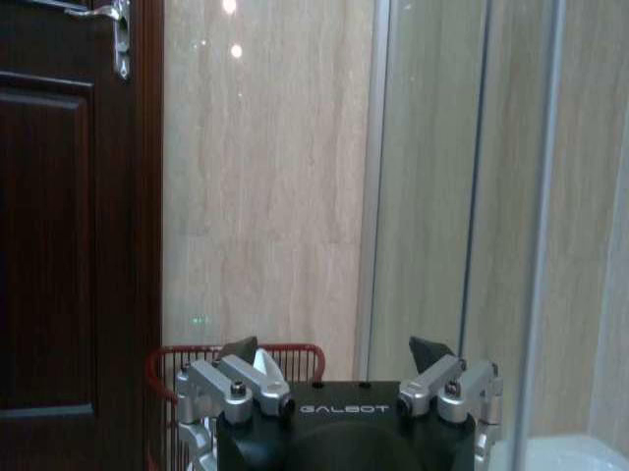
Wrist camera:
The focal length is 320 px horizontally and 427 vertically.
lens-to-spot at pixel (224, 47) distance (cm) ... 74.8
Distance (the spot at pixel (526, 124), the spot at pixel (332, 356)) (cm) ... 60.7
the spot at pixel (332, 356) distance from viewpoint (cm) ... 86.1
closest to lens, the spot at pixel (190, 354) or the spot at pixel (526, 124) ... spot at pixel (526, 124)
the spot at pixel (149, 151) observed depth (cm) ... 72.0
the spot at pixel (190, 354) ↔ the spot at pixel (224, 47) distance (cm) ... 55.4
